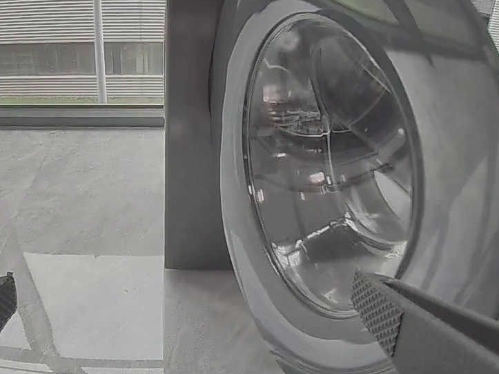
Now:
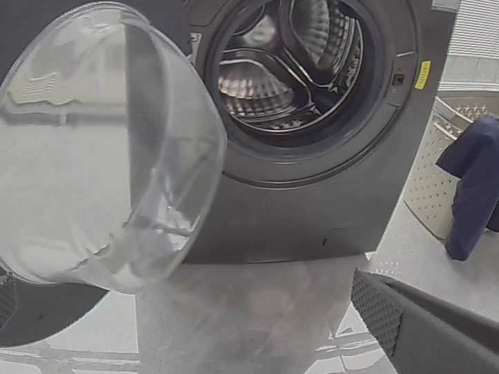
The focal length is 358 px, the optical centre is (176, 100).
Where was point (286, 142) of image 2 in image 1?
[325, 146]
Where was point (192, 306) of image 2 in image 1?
[228, 314]
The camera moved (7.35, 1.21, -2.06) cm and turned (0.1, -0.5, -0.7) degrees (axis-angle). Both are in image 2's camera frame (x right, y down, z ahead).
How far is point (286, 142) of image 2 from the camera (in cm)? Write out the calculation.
Same point in image 1: (325, 146)
Lens distortion: too large to triangulate
Depth ≈ 66.8 cm
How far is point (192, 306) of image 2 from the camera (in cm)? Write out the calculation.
Same point in image 1: (228, 314)
Lens distortion: too large to triangulate
Depth ≈ 67.7 cm
